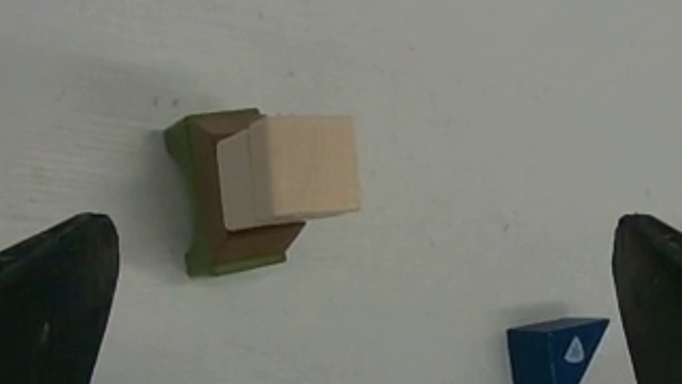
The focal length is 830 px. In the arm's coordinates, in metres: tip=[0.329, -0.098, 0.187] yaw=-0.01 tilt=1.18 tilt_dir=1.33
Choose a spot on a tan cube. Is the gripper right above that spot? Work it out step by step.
Tan cube: at (287, 172)
Spot straight below the gripper: (124, 322)
Gap right in the image: about 0.023 m
Gap up in the image: about 0.039 m
Image right, in the arm's axes = (cos(yaw), sin(yaw)) = (cos(-0.01), sin(-0.01)) = (1.000, -0.010)
Image up, in the arm's axes = (-sin(yaw), cos(yaw)) = (0.010, 1.000)
Move = gap right * image right + gap up * image up = 0.023 * (1.000, -0.010) + 0.039 * (0.010, 1.000) = (0.023, 0.039) m
Goal = tip + move = (0.329, -0.098) + (0.023, 0.039) = (0.352, -0.059) m
Length of the move = sqrt(0.023^2 + 0.039^2) = 0.045 m
Lined up (within 0.02 m)? 0.045 >= 0.02, so no
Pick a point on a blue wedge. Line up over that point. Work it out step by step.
Blue wedge: at (557, 368)
Spot straight below the gripper: (124, 322)
Gap right in the image: about 0.186 m
Gap up in the image: about -0.016 m
Image right, in the arm's axes = (cos(yaw), sin(yaw)) = (cos(-0.01), sin(-0.01)) = (1.000, -0.010)
Image up, in the arm's axes = (-sin(yaw), cos(yaw)) = (0.010, 1.000)
Move = gap right * image right + gap up * image up = 0.186 * (1.000, -0.010) + (-0.016) * (0.010, 1.000) = (0.186, -0.018) m
Goal = tip + move = (0.329, -0.098) + (0.186, -0.018) = (0.515, -0.116) m
Length of the move = sqrt(0.186^2 + (-0.018)^2) = 0.187 m
Lined up before the move (within 0.02 m)? 0.187 >= 0.02, so no
